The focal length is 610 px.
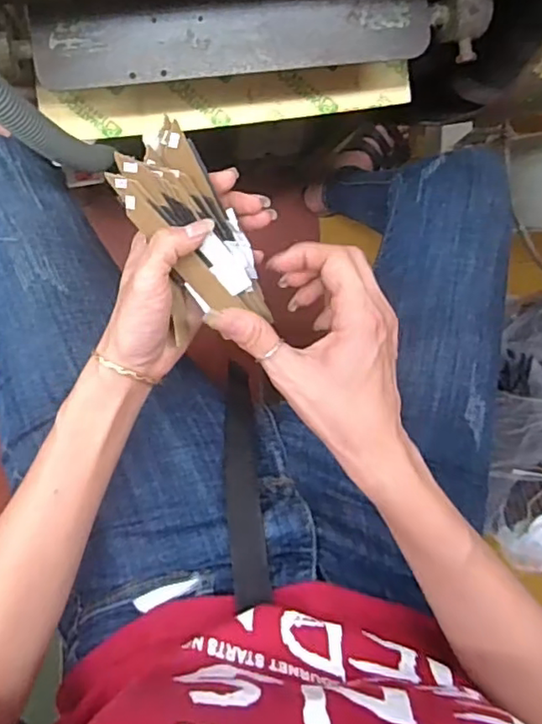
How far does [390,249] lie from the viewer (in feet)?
1.951

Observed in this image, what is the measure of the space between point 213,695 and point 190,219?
0.238 metres

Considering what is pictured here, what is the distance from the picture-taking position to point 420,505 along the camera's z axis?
1.200 feet

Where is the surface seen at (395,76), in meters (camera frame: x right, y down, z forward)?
(0.111, -0.257, 0.525)

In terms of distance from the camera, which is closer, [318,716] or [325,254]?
[318,716]

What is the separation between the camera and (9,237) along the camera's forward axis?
0.484 meters

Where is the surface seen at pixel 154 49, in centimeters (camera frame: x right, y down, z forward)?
(-8.5, -23.0, 40.5)

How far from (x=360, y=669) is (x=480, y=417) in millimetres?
237

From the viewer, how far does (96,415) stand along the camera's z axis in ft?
1.226

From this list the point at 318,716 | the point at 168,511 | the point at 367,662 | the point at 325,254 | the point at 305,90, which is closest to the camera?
the point at 318,716

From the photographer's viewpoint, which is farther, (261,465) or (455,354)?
(455,354)

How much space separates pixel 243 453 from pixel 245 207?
186 mm

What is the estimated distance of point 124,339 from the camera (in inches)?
14.00

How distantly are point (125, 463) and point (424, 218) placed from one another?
352 mm

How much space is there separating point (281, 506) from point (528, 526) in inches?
26.42

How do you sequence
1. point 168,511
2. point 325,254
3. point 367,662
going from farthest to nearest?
point 168,511 → point 367,662 → point 325,254

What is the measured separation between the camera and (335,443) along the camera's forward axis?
1.180 feet

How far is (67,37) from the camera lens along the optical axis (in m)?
0.389

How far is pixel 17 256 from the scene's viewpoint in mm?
481

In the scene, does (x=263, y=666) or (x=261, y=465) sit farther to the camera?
(x=261, y=465)

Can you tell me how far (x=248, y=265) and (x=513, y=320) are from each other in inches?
26.05

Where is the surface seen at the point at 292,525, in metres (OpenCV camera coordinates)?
(0.010, 0.103, 0.442)

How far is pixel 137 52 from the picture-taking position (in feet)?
1.321
